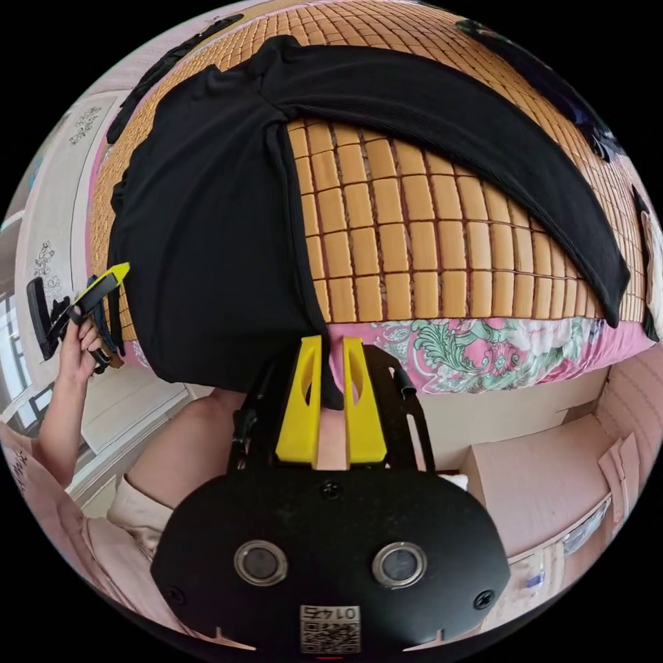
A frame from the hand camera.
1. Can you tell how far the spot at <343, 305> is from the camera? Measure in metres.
Measured from the camera, the spot at <343, 305> is 0.183m away.
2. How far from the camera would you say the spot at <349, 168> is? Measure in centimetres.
Relative to the camera, the spot at <349, 168> sits at a depth of 13.5cm.
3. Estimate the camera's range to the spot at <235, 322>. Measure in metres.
From the lens, the spot at <235, 322> is about 0.223m away.
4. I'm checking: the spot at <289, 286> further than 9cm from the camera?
yep
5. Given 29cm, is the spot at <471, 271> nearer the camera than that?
yep
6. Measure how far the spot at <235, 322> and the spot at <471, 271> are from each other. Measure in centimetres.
The spot at <235, 322> and the spot at <471, 271> are 25.9cm apart.
